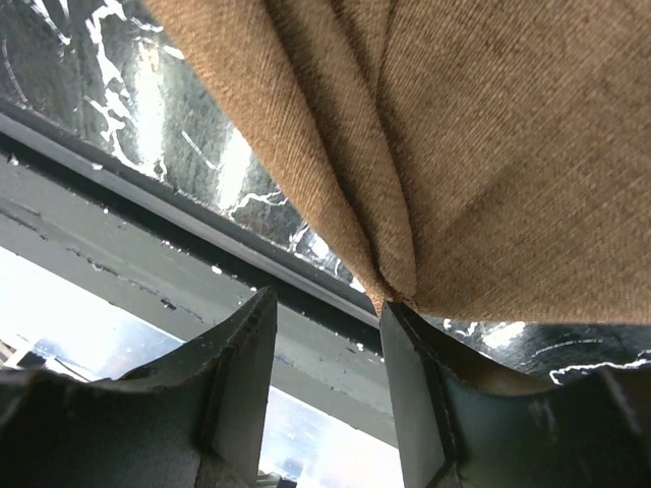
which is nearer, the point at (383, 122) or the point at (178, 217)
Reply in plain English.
The point at (383, 122) is nearer the lens.
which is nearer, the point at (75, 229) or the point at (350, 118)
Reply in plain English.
The point at (350, 118) is nearer the lens.
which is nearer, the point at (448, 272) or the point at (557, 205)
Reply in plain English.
The point at (557, 205) is nearer the lens.
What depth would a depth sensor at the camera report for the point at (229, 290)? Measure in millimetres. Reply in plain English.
217 mm from the camera.
